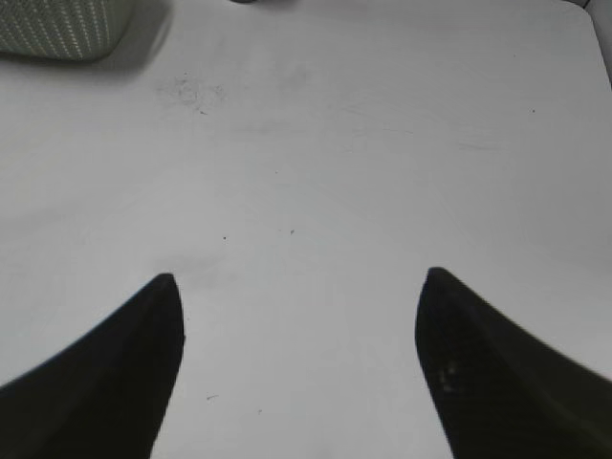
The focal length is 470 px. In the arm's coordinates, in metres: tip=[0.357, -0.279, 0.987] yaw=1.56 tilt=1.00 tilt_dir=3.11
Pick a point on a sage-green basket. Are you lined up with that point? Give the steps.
Sage-green basket: at (55, 29)
Going straight down, the gripper lands at: (285, 429)
Offset right in the image ≈ -0.196 m
Offset up in the image ≈ 0.303 m
Image right, in the arm's axes = (cos(yaw), sin(yaw)) = (cos(1.56), sin(1.56)) = (0.011, 1.000)
Image up, in the arm's axes = (-sin(yaw), cos(yaw)) = (-1.000, 0.011)
Move = offset right · image right + offset up · image up = -0.196 · (0.011, 1.000) + 0.303 · (-1.000, 0.011) = (-0.305, -0.193) m
Goal = tip + move = (0.357, -0.279) + (-0.305, -0.193) = (0.052, -0.472) m
Distance to move = √((-0.305)² + (-0.193)²) = 0.361 m
Lined up (within 0.02 m)? 0.361 ≥ 0.02, so no
